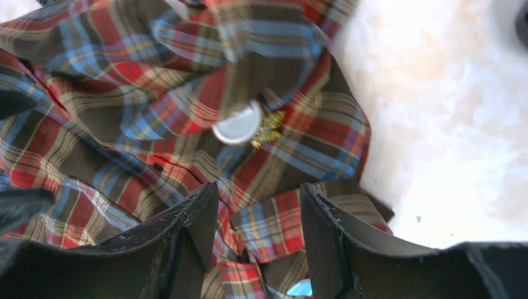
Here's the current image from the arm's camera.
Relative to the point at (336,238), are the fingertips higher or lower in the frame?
The fingertips are higher in the frame.
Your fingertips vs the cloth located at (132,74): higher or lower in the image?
The fingertips are lower in the image.
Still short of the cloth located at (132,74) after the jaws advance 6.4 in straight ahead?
no
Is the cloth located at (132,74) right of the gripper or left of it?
Left, I think.
